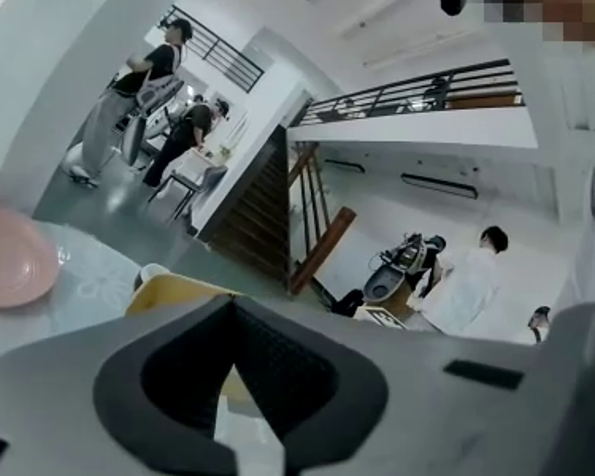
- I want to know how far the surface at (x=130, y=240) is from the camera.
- 154.3 cm
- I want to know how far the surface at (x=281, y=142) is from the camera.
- 487.5 cm
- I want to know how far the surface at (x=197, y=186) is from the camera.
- 243.3 cm
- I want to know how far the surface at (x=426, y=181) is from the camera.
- 319.2 cm
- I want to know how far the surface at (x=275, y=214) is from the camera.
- 352.2 cm
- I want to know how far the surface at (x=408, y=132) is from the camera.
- 275.5 cm
